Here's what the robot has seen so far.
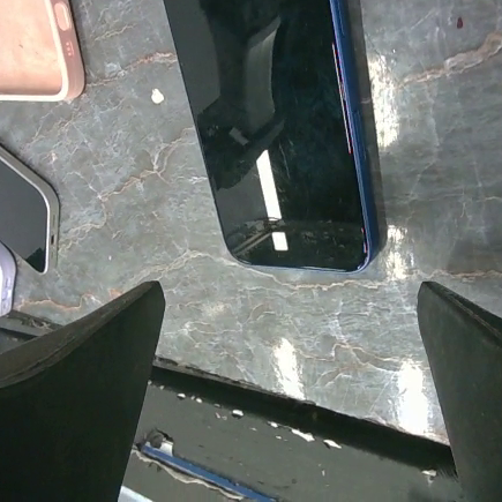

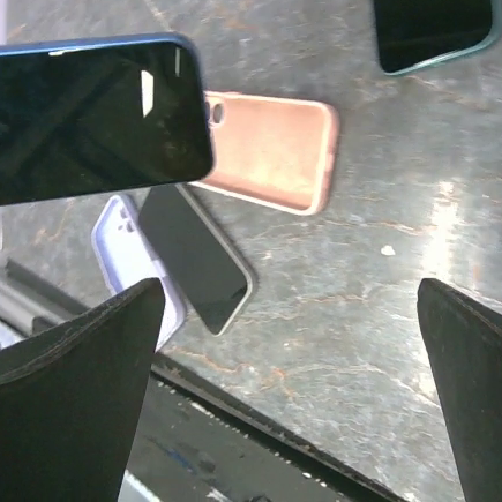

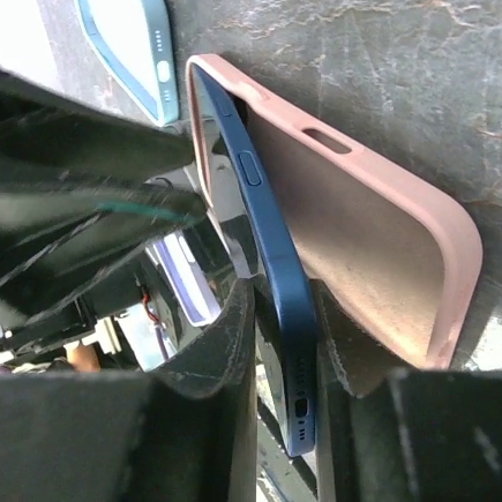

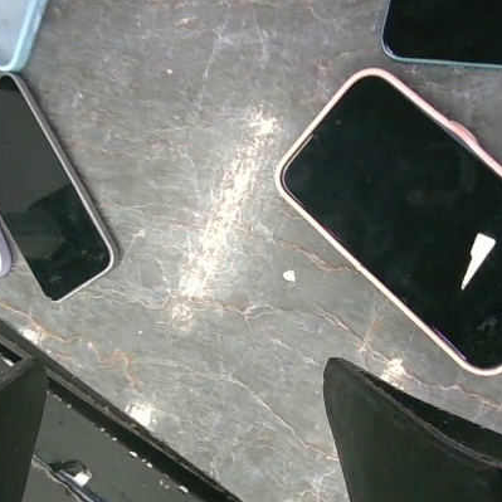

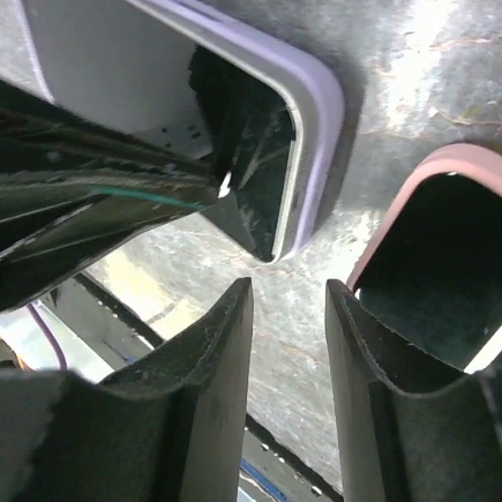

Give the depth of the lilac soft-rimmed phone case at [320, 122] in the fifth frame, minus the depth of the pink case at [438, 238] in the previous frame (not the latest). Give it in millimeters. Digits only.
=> -110
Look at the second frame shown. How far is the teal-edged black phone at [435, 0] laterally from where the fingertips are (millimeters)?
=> right by 80
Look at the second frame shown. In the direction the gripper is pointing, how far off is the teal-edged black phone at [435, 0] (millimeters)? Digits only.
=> 174
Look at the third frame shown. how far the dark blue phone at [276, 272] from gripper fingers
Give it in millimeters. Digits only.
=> 45
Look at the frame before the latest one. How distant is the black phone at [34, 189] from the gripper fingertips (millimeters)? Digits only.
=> 231
